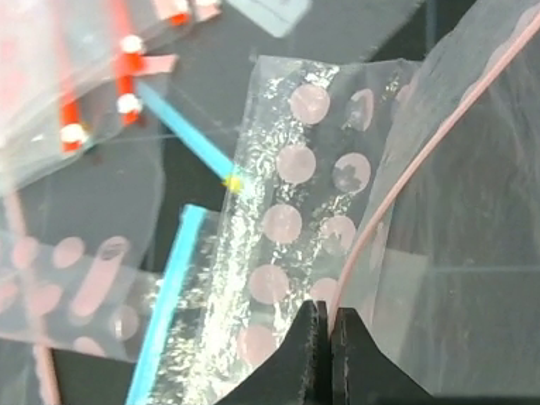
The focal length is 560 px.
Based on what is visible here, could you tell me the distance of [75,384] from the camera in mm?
422

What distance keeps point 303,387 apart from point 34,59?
479 mm

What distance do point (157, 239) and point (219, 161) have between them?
0.074 metres

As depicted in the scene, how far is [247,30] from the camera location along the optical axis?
44.2cm

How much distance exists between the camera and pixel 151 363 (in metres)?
0.392

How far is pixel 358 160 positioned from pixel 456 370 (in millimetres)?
153

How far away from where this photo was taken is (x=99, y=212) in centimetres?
44.8

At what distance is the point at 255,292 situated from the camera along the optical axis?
38.0 cm

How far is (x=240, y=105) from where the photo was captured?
1.396 ft

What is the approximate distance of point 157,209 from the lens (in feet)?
1.406

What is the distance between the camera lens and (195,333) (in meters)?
0.390

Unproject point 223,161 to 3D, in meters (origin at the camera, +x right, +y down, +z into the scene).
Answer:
(-0.033, -0.029, 0.416)

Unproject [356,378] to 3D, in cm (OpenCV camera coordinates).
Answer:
(1.4, 3.0, 9.0)

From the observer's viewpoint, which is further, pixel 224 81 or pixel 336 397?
pixel 224 81

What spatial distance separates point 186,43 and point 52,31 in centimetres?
12.4

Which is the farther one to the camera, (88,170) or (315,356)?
(88,170)

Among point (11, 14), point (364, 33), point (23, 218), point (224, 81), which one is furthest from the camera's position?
point (11, 14)

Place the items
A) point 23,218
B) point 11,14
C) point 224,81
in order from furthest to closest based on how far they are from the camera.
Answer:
point 11,14, point 23,218, point 224,81

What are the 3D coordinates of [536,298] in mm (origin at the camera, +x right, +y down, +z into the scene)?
(164, 58, 320)

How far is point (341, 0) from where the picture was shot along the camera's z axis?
1.365ft

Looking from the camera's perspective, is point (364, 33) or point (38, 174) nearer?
point (364, 33)

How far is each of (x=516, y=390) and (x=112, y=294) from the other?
11.20 inches

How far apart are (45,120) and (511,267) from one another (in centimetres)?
37.6
